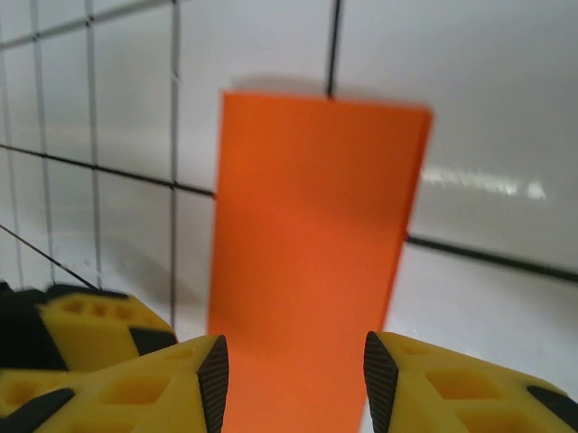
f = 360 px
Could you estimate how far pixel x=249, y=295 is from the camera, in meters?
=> About 0.178 m.
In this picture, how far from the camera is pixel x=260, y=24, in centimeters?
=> About 15.3 cm.
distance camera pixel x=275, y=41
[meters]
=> About 0.149 m.
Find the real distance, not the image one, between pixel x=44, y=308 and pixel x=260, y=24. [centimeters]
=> About 16.2 cm.
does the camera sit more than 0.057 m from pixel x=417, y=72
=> Yes.
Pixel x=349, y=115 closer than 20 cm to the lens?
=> Yes.
